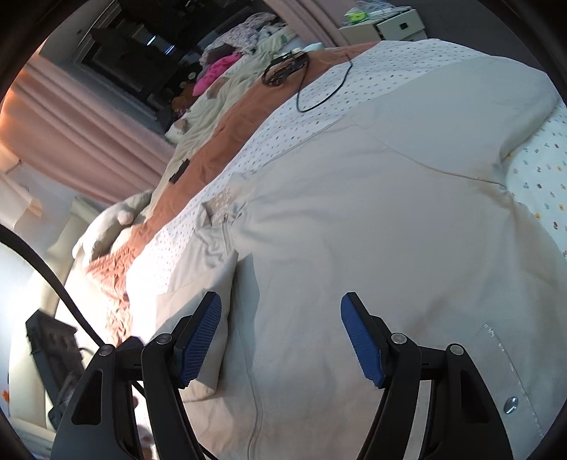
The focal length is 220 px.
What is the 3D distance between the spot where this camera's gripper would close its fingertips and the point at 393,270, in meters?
0.118

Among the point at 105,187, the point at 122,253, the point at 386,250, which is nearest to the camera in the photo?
the point at 386,250

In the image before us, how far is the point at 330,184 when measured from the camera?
0.308m

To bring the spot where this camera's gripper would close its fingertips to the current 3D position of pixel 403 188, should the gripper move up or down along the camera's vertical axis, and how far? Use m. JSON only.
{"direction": "up", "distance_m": 0.092}

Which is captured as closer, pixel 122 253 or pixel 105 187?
pixel 122 253

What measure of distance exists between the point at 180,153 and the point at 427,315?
1134 mm

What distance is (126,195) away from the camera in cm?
128.5

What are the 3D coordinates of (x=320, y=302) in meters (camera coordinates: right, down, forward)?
(0.043, 0.068, 0.225)

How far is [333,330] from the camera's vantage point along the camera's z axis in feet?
0.650

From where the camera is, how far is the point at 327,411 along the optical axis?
0.154 m

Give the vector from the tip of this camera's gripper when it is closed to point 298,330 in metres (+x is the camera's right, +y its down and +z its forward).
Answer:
(0.019, 0.064, 0.096)

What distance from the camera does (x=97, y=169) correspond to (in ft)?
3.470

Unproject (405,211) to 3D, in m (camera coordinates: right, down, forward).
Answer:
(0.130, -0.028, 0.201)

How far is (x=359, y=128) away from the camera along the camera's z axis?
31.8cm

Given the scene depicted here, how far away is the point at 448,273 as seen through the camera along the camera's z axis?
14.3 cm

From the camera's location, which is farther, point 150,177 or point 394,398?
point 150,177

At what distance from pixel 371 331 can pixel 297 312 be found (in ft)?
0.543

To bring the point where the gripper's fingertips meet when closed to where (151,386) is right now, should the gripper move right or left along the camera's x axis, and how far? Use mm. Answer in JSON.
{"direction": "left", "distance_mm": 40}

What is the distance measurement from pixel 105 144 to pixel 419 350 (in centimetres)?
158.9

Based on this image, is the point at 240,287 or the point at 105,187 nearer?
the point at 240,287

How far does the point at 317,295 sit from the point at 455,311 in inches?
5.64

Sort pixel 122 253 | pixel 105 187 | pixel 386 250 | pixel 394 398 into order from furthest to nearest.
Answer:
pixel 105 187 → pixel 122 253 → pixel 386 250 → pixel 394 398

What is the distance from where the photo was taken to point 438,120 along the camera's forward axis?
0.695 ft

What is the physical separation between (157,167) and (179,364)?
1.482 meters

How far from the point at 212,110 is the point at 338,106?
28.53 inches

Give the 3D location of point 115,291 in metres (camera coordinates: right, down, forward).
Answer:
(-0.687, 0.224, 0.722)

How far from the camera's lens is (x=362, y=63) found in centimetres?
41.4
